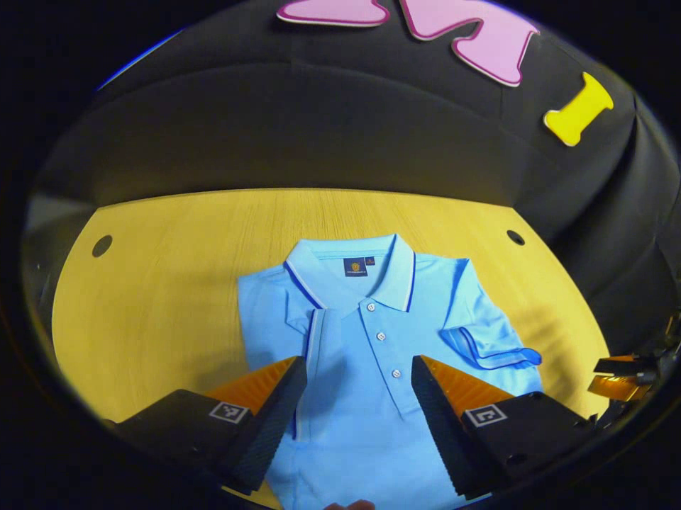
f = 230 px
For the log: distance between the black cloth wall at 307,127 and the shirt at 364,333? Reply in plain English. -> Looks like 0.300 meters.
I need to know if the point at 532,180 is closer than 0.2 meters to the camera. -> no
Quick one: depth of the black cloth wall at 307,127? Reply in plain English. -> Roughly 0.265 meters from the viewpoint.
